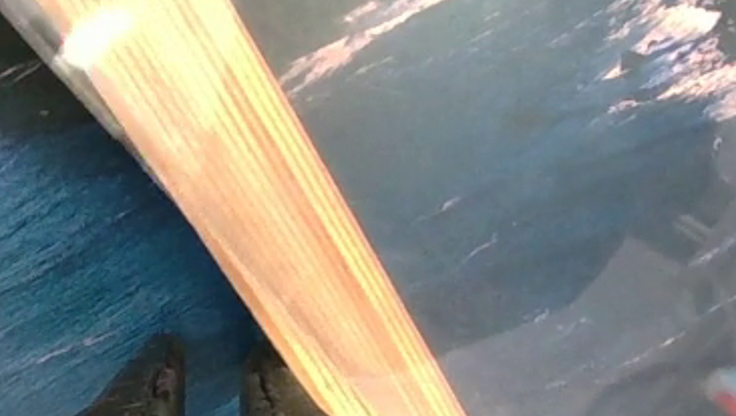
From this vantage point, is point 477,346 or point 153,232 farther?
point 477,346

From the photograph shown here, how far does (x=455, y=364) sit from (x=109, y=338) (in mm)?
62

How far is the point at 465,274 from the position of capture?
15.3 cm

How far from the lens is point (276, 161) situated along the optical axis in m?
0.128

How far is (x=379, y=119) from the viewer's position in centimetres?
13.8

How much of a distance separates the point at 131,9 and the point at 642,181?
0.297 feet

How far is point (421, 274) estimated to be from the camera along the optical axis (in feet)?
0.494

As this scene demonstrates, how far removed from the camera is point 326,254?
13.6cm

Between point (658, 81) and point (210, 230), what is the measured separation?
0.076 meters

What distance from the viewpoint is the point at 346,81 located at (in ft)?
0.439

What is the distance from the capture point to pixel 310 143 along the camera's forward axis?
135 millimetres

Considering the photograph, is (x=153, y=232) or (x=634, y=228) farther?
(x=634, y=228)

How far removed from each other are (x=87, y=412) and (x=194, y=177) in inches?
1.46

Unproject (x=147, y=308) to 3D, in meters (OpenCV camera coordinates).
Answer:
(-0.037, 0.017, 0.141)

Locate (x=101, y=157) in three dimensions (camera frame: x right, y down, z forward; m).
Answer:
(-0.041, -0.008, 0.129)

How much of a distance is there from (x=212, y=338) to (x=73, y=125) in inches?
1.73

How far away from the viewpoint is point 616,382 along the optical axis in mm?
173

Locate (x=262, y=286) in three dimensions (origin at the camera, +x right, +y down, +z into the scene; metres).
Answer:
(-0.016, 0.012, 0.132)

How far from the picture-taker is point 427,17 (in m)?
0.134

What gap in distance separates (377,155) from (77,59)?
0.049m

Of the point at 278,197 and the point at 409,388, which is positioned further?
the point at 409,388
